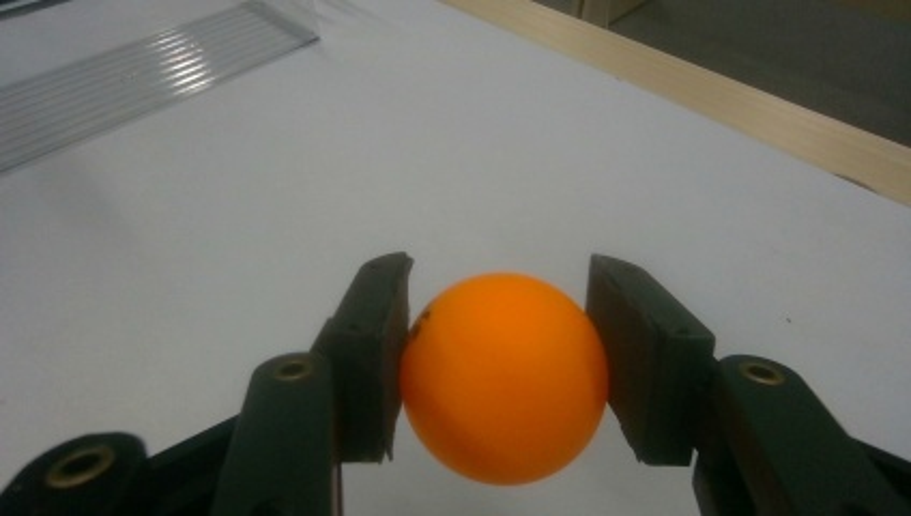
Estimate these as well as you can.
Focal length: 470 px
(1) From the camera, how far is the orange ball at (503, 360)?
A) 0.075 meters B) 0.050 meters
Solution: A
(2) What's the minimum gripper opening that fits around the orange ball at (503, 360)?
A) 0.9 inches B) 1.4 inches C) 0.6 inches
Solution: B
